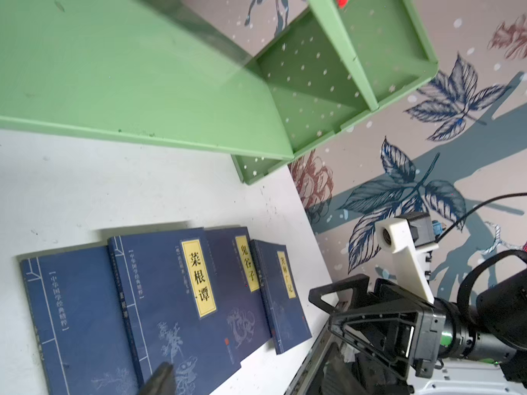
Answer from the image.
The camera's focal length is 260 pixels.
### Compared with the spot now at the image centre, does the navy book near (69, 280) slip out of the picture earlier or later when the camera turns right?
earlier

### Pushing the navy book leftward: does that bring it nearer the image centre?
no

